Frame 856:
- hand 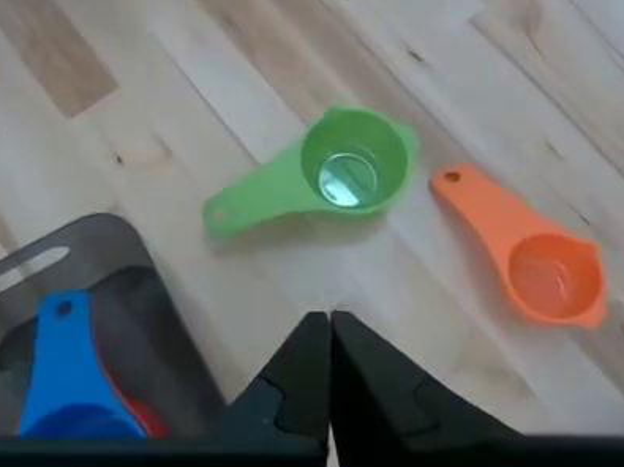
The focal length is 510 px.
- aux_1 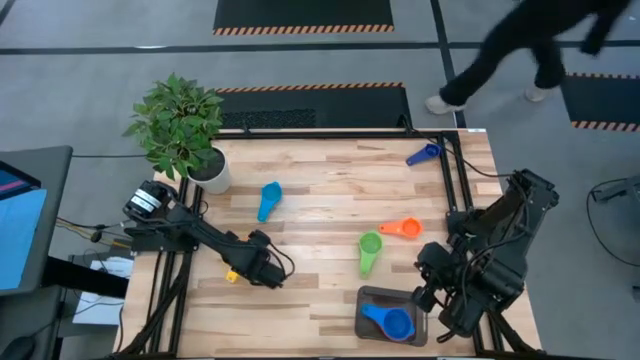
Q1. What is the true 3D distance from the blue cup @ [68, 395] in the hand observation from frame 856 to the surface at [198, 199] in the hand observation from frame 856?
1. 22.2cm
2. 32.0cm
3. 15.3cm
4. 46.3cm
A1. 3

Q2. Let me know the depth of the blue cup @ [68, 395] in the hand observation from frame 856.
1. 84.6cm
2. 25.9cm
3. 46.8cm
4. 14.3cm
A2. 2

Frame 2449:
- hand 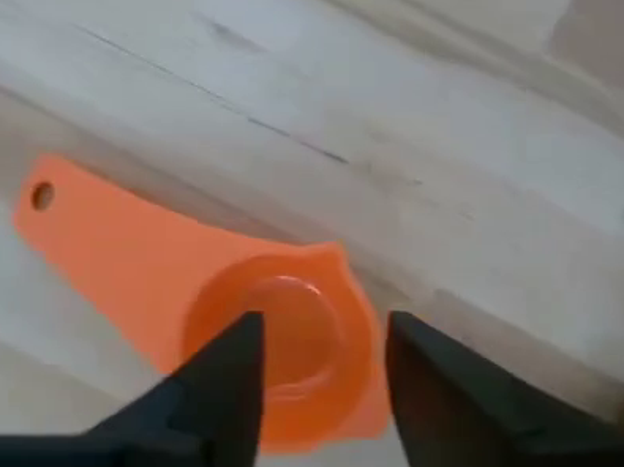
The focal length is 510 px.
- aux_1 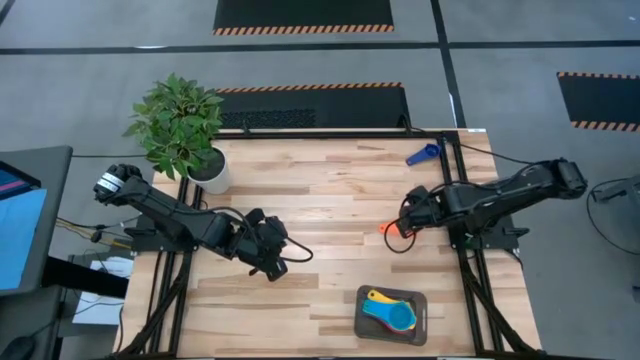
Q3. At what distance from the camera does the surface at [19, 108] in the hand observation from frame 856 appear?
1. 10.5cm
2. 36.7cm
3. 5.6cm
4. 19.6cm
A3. 2

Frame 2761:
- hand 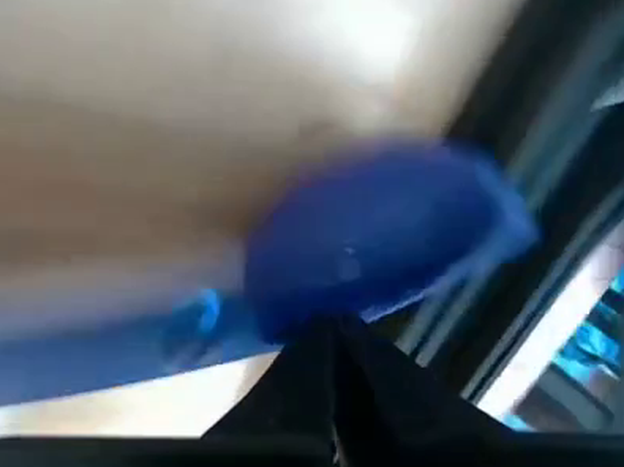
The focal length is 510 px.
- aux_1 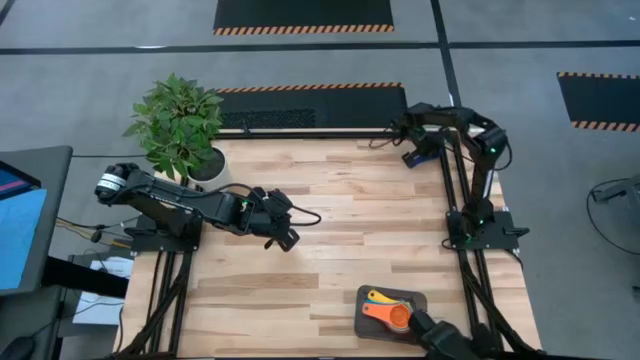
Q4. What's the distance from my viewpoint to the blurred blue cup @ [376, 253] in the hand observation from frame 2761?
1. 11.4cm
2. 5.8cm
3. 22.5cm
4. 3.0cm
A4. 1

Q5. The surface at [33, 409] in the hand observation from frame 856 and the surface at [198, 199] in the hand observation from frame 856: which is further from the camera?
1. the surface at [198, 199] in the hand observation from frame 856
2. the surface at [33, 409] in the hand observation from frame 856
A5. 1

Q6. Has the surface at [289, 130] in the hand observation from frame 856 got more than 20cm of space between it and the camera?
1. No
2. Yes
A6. 2

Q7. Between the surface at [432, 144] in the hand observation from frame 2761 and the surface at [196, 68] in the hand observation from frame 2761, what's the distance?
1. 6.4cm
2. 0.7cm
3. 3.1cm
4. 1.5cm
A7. 1

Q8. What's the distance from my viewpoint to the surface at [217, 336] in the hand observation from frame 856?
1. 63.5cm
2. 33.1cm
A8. 2

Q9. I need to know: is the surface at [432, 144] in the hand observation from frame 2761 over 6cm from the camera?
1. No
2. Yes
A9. 2

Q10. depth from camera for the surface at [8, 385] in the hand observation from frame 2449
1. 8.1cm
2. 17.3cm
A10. 2

